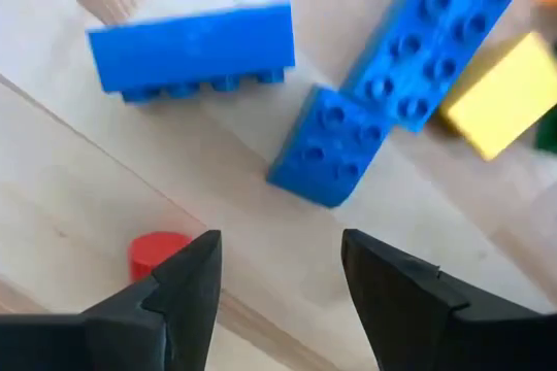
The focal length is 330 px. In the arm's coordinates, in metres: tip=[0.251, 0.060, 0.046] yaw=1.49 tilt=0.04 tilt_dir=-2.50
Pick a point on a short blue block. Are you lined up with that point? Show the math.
Short blue block: pixel (326, 155)
Where the gripper would land: (281, 189)
Gap right in the image ≈ 0.016 m
Gap up in the image ≈ 0.022 m
Image right, in the arm's axes = (cos(yaw), sin(yaw)) = (cos(1.49), sin(1.49)) = (0.081, 0.997)
Image up, in the arm's axes = (-sin(yaw), cos(yaw)) = (-0.997, 0.081)
Move = gap right × image right + gap up × image up = 0.016 × (0.081, 0.997) + 0.022 × (-0.997, 0.081) = (-0.021, 0.018) m
New position = tip + move = (0.251, 0.060) + (-0.021, 0.018) = (0.230, 0.078) m
Length of the move = √((-0.021)² + 0.018²) = 0.028 m
Lined up (within 0.02 m)? 0.028 ≥ 0.02, so no
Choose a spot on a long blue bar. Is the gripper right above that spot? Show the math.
Long blue bar: pixel (190, 52)
Where the gripper would land: (281, 189)
Gap right in the image ≈ -0.033 m
Gap up in the image ≈ 0.060 m
Image right, in the arm's axes = (cos(yaw), sin(yaw)) = (cos(1.49), sin(1.49)) = (0.081, 0.997)
Image up, in the arm's axes = (-sin(yaw), cos(yaw)) = (-0.997, 0.081)
Move = gap right × image right + gap up × image up = -0.033 × (0.081, 0.997) + 0.060 × (-0.997, 0.081) = (-0.062, -0.028) m
New position = tip + move = (0.251, 0.060) + (-0.062, -0.028) = (0.189, 0.032) m
Length of the move = √((-0.062)² + (-0.028)²) = 0.068 m
Lined up (within 0.02 m)? 0.068 ≥ 0.02, so no
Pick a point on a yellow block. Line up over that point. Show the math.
Yellow block: pixel (502, 93)
Where the gripper would land: (281, 189)
Gap right in the image ≈ 0.083 m
Gap up in the image ≈ 0.046 m
Image right, in the arm's axes = (cos(yaw), sin(yaw)) = (cos(1.49), sin(1.49)) = (0.081, 0.997)
Image up, in the arm's axes = (-sin(yaw), cos(yaw)) = (-0.997, 0.081)
Move = gap right × image right + gap up × image up = 0.083 × (0.081, 0.997) + 0.046 × (-0.997, 0.081) = (-0.039, 0.086) m
New position = tip + move = (0.251, 0.060) + (-0.039, 0.086) = (0.212, 0.146) m
Length of the move = √((-0.039)² + 0.086²) = 0.094 m
Lined up before the move (within 0.02 m)? 0.094 ≥ 0.02, so no
